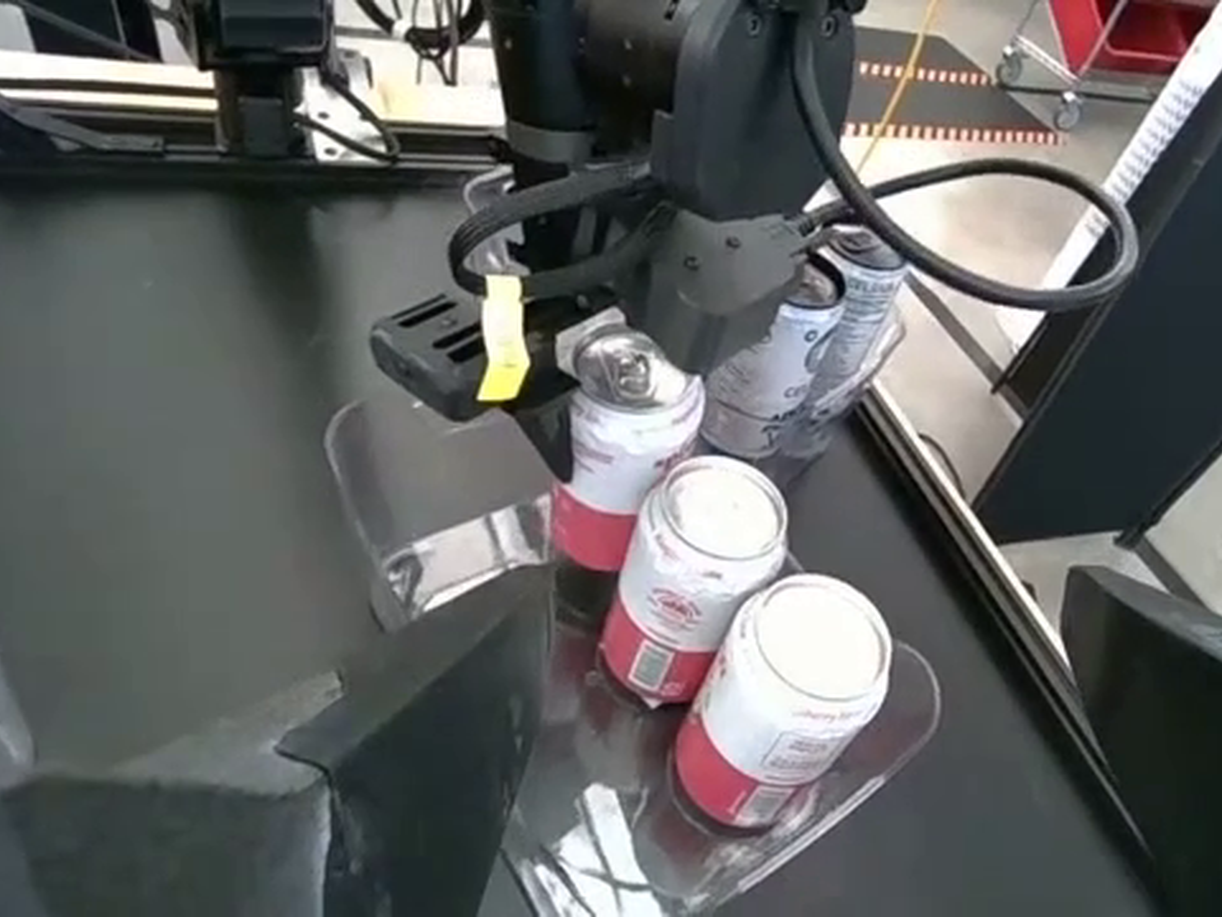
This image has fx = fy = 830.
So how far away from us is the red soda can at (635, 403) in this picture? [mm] approximately 351 millimetres
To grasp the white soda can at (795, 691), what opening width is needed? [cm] approximately 5.8 centimetres
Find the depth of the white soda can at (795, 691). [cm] approximately 29.9 centimetres
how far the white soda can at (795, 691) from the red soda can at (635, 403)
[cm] approximately 13.6 centimetres
